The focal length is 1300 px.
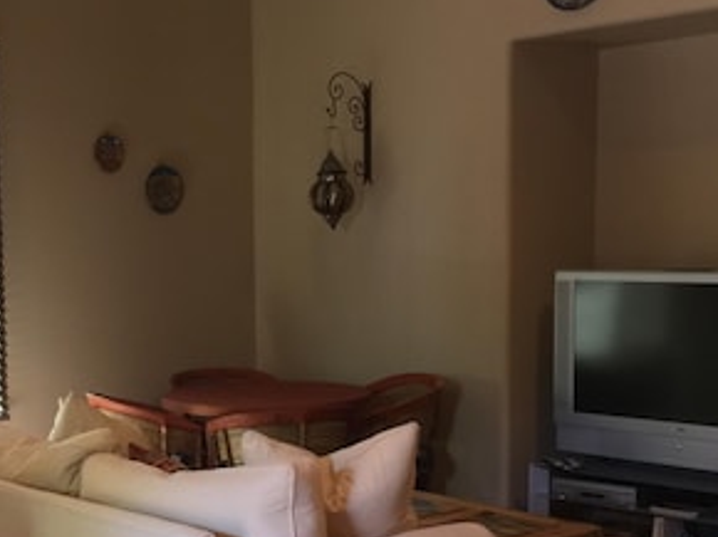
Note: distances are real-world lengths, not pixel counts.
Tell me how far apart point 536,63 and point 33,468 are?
325cm

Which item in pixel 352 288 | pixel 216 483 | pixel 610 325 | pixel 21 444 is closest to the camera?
pixel 216 483

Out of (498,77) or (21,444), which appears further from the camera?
(498,77)

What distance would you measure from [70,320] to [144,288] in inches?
18.1

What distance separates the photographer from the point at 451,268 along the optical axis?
19.7ft

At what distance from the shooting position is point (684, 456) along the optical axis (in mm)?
5225

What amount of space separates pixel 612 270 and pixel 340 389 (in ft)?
4.32

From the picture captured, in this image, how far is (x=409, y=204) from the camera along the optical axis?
6193 millimetres

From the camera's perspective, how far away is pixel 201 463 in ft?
18.5

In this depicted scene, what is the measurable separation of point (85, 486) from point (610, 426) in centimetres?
276

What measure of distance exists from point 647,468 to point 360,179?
1979 millimetres

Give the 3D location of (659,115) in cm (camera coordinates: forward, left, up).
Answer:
(596, -131, 67)

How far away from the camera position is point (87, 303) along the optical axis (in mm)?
6127

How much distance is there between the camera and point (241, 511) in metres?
3.04

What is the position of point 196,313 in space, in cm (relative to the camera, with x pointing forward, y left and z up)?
(662, 83, -23)

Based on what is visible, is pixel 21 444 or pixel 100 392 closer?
pixel 21 444

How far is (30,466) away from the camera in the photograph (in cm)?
348

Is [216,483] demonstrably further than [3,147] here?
No

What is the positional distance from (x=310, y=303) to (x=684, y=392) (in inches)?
83.3

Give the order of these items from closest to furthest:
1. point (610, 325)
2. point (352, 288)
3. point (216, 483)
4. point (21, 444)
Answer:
point (216, 483)
point (21, 444)
point (610, 325)
point (352, 288)

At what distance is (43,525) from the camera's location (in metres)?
3.28

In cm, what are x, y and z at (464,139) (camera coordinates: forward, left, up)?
(595, -46, 57)

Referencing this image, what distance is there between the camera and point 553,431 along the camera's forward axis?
5961 mm
